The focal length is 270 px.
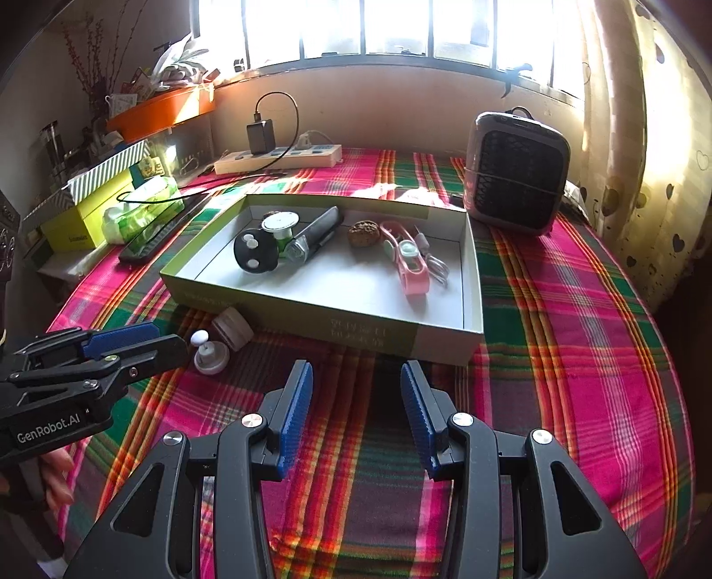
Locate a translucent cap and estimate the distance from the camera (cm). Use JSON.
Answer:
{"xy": [232, 329], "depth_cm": 16.4}

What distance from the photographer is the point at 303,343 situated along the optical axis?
0.595 feet

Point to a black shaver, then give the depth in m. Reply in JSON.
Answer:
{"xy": [313, 234], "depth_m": 0.231}

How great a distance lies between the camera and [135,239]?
0.292 meters

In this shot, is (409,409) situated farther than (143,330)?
No

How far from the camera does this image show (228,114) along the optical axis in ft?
1.696

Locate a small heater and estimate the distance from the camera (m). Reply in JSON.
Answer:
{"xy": [516, 174], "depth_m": 0.228}

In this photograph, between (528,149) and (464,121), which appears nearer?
(528,149)

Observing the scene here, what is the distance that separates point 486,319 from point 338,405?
0.412 ft

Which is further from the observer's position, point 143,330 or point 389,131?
point 389,131

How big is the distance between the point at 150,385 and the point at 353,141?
58.4 centimetres

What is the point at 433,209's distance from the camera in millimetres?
244

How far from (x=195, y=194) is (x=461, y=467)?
0.457 m

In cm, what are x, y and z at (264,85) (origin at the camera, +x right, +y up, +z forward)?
(-20.9, 49.4, 46.7)

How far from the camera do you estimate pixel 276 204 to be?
11.09 inches

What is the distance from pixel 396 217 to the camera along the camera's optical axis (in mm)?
258

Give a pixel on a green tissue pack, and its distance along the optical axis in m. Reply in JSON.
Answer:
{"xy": [142, 206], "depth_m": 0.310}

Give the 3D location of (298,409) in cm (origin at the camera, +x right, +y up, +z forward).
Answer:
(-2.0, -4.0, 9.2)

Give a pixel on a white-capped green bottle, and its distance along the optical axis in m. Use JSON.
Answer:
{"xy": [280, 225], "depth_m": 0.229}

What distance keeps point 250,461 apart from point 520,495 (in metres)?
0.080

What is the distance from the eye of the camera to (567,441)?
117mm

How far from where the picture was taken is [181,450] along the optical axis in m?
0.059
